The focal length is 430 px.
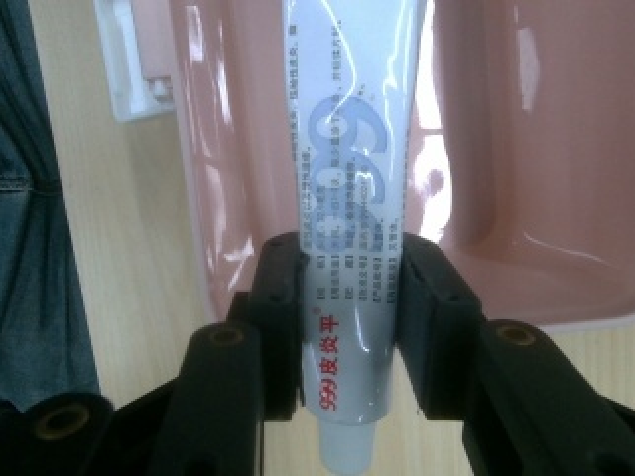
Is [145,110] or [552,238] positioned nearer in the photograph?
[145,110]

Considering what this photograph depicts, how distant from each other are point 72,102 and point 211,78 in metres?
0.079

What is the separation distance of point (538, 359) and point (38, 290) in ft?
1.107

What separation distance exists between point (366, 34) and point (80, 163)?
230 millimetres

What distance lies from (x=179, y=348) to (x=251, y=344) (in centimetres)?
22.9

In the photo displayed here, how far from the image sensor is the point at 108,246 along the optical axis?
255 mm

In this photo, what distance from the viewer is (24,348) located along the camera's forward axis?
0.986 ft

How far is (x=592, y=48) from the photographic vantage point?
0.543 feet

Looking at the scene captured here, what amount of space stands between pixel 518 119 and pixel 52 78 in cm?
25.3

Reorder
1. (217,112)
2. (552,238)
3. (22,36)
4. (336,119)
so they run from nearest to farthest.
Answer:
(336,119)
(552,238)
(217,112)
(22,36)

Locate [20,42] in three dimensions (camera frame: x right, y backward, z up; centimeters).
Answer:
(-20.1, -28.5, 13.3)

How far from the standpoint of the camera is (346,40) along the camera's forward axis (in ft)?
0.218

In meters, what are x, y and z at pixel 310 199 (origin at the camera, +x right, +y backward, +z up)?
(-0.001, -0.073, 0.006)

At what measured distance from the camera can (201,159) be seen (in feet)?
0.818

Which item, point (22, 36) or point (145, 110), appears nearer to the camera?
point (145, 110)

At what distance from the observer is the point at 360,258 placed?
0.074 metres

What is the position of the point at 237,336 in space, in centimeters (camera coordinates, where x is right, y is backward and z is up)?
(-1.2, -6.5, -1.5)

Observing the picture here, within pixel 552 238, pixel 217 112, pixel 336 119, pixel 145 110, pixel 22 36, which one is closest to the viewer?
pixel 336 119

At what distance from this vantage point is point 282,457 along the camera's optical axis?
289mm

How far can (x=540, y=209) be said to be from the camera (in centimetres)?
21.2

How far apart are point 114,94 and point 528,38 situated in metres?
0.184

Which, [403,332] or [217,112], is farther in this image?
[217,112]

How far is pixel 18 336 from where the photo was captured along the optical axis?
0.298 m
